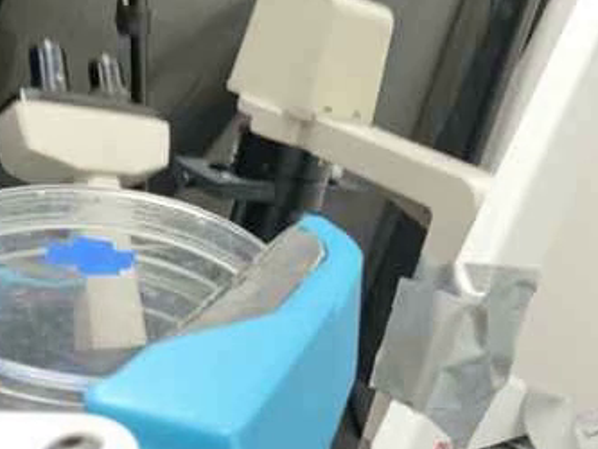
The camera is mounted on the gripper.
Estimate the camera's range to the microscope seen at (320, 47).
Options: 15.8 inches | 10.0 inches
15.8 inches
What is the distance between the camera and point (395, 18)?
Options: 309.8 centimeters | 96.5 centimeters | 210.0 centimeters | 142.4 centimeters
96.5 centimeters
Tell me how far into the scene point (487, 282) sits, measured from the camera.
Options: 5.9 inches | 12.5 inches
12.5 inches
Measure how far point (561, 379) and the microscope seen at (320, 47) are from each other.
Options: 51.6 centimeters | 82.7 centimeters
82.7 centimeters
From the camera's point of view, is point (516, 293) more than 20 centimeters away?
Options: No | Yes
Yes
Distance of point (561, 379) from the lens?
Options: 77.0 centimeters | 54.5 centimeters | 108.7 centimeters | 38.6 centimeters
108.7 centimeters
